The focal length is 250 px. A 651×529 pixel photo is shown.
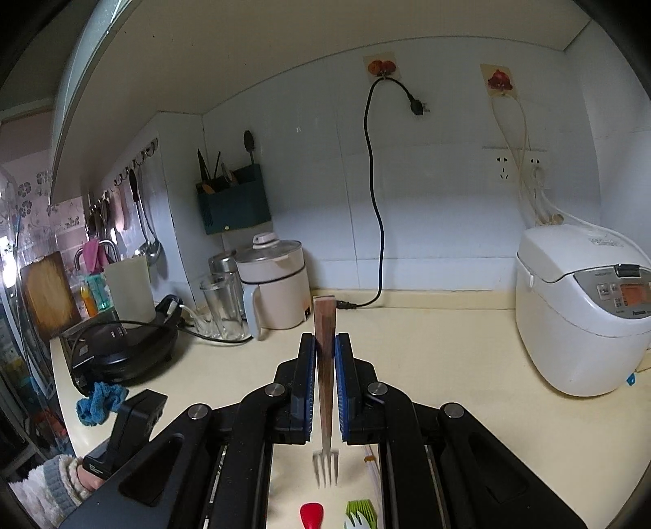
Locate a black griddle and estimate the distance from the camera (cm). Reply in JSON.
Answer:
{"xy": [122, 350], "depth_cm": 38.9}

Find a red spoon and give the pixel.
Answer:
(311, 515)

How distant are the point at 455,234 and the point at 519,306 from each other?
214 mm

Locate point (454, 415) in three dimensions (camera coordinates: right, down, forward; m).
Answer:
(0.042, 0.043, 0.062)

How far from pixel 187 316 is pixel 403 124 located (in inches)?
29.89

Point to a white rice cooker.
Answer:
(582, 309)

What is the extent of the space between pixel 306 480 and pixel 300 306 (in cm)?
41.6

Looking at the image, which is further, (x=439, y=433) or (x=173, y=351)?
(x=173, y=351)

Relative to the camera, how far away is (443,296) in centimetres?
54.5

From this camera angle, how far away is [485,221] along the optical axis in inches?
17.92

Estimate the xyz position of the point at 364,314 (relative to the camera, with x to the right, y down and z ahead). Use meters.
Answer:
(0.105, 0.090, 0.607)

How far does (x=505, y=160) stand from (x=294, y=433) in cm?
59.1

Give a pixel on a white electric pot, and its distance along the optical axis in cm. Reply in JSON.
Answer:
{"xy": [277, 285], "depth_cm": 54.9}

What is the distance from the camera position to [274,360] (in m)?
0.48

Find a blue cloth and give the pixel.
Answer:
(100, 401)

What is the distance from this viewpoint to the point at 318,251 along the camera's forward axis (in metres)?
0.66

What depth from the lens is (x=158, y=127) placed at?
526 millimetres

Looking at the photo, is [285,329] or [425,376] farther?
[285,329]

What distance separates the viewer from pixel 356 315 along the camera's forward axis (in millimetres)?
609

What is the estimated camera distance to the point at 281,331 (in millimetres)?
591

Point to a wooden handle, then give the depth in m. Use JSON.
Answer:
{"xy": [324, 315], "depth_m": 0.112}

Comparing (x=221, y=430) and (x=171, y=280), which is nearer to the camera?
(x=221, y=430)

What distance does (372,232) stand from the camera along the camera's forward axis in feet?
1.90
